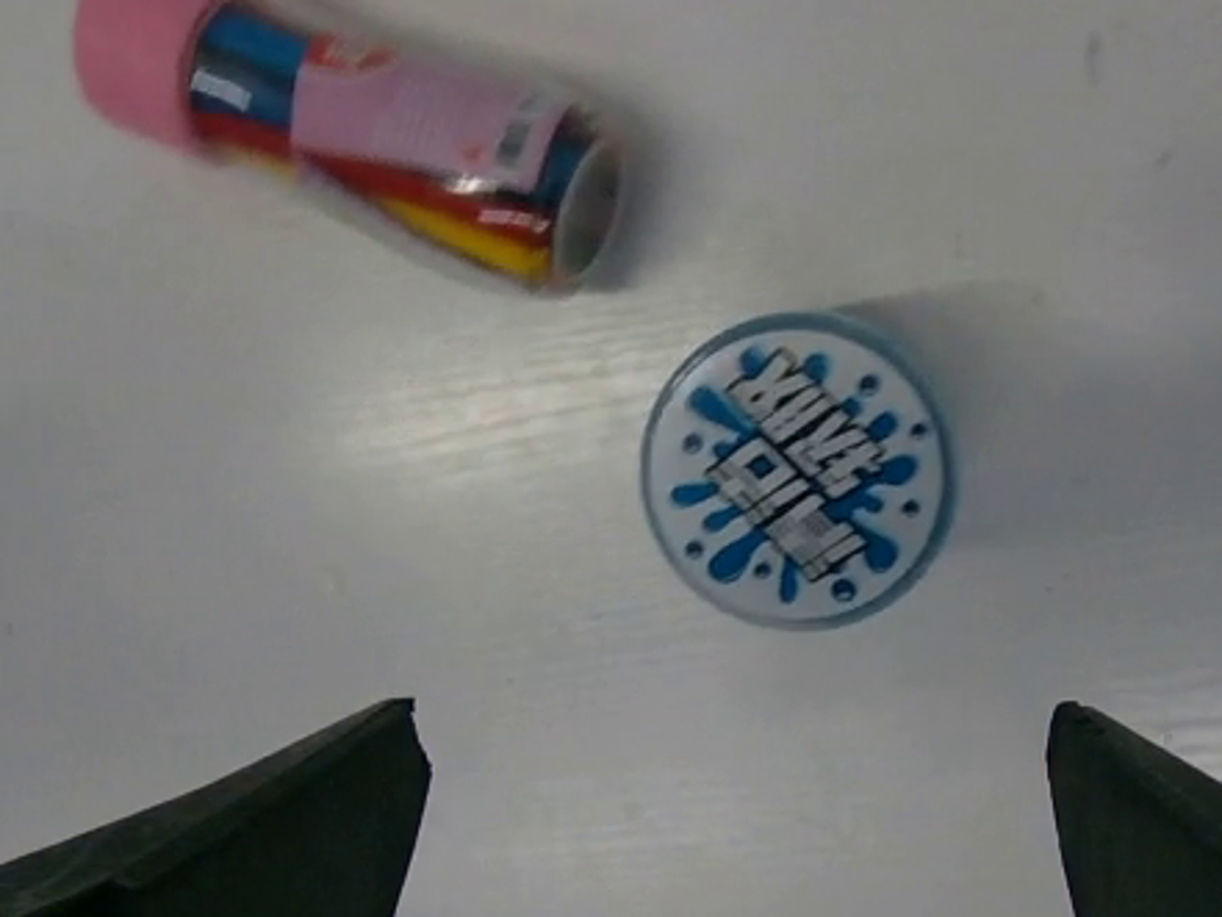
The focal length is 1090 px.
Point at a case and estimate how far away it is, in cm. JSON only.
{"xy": [350, 117], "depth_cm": 23.6}
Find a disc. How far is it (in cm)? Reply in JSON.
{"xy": [796, 469], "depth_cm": 21.4}
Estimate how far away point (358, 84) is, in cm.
23.5
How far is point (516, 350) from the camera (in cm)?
28.6
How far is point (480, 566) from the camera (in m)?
0.302
